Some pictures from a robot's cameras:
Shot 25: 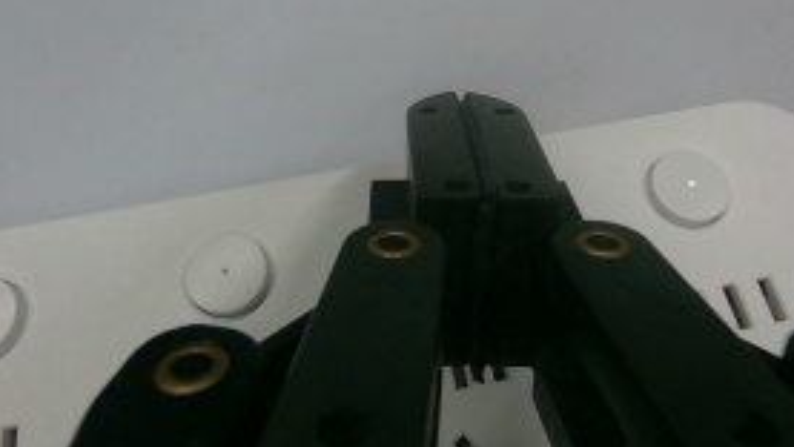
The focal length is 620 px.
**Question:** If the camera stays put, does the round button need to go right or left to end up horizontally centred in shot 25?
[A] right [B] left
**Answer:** [B] left

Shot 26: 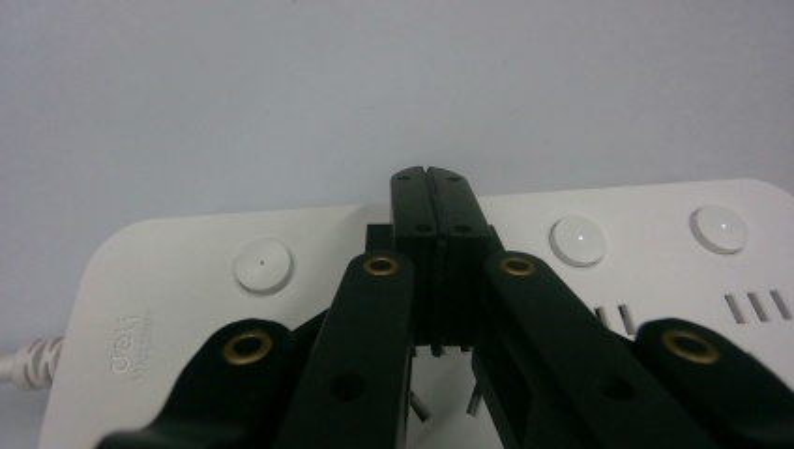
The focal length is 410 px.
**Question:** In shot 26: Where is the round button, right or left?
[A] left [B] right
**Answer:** [A] left

